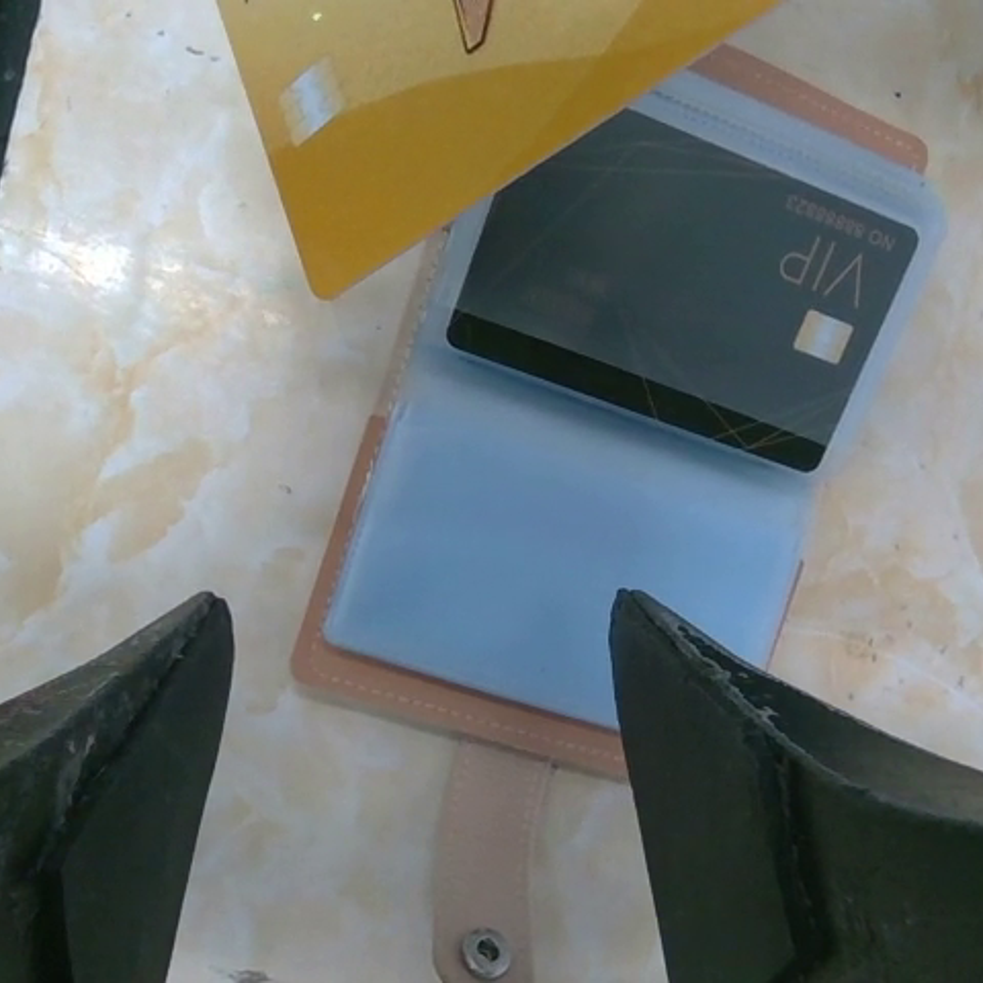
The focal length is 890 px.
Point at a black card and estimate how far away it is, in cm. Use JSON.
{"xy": [680, 287], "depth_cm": 17.7}
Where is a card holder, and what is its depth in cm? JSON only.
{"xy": [529, 496], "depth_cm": 18.5}
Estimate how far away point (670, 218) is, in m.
0.174
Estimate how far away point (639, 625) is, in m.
0.134
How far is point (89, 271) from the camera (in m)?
0.180
